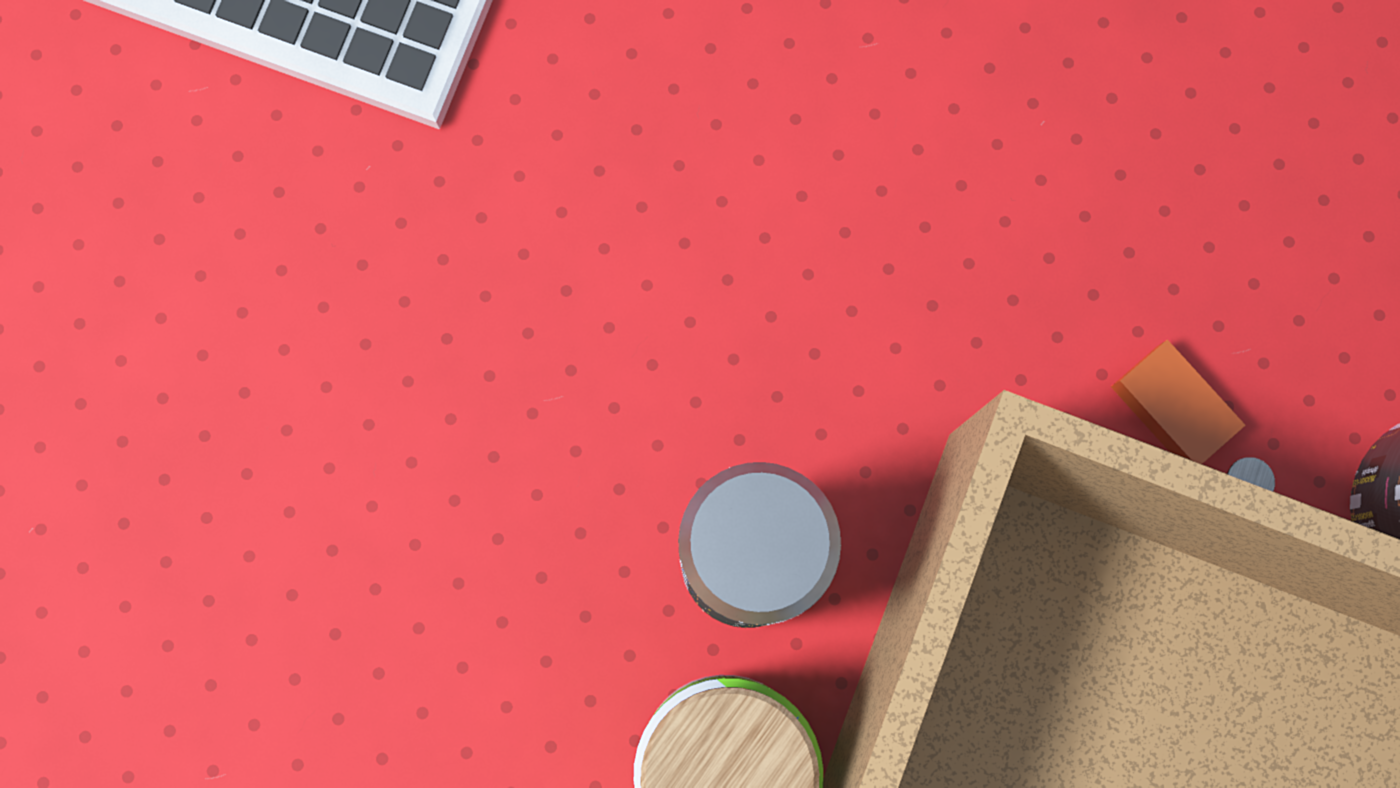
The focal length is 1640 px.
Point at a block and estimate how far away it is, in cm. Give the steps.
Location: (1177, 404)
Opposite edges: (1138, 362), (1217, 449)
Size in the image = √((1217 - 1138)² + (449 - 362)²) = 118 px
Actual size ≈ 4.6 cm
Distance from the camera = focal length × actual size / size in the image = 1640 × 4.6 / 118 = 63.9 cm
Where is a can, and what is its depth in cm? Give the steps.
Location: (758, 545)
Opposite edges: (740, 464), (777, 622)
Size in the image = √((777 - 740)² + (622 - 464)²) = 162 px
Actual size ≈ 5.2 cm
Distance from the camera = focal length × actual size / size in the image = 1640 × 5.2 / 162 = 52.6 cm
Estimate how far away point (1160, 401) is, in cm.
65.8
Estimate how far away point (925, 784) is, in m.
0.647
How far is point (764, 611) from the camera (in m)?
0.528
